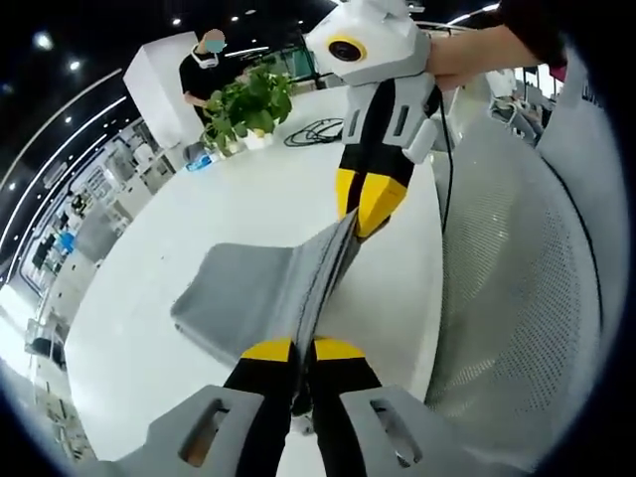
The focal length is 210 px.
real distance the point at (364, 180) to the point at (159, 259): 53.8 cm
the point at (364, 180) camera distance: 15.5 cm
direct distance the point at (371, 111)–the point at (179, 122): 331.1 cm
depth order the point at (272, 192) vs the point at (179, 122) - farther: The point at (179, 122)
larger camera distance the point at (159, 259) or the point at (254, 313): The point at (159, 259)
